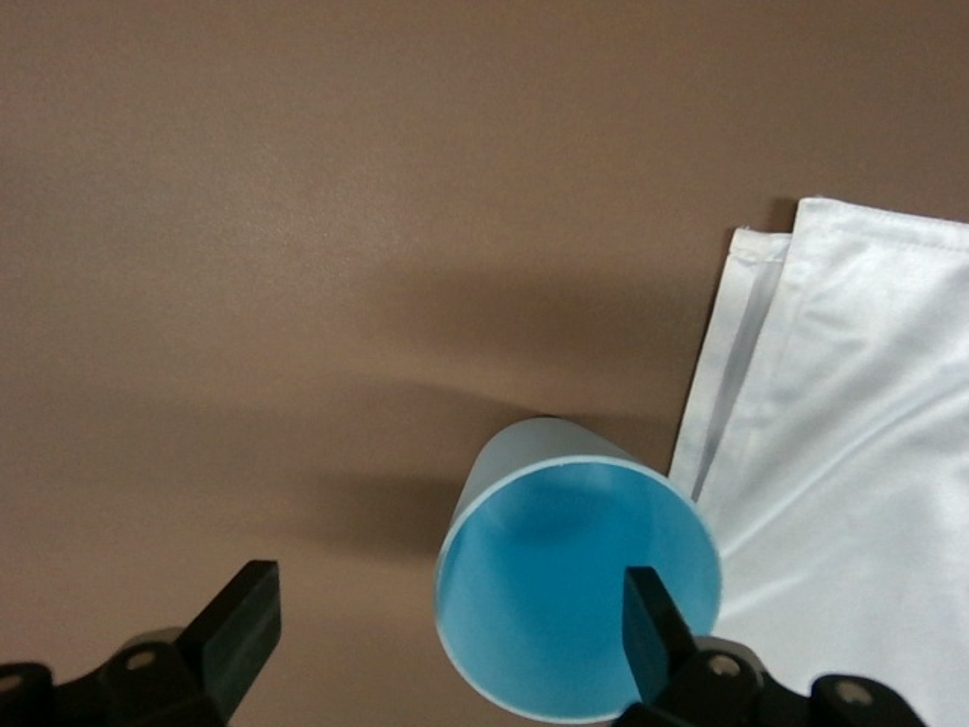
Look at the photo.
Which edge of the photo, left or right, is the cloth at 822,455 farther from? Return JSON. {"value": "left"}
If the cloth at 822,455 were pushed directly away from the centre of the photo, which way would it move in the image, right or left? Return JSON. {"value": "right"}
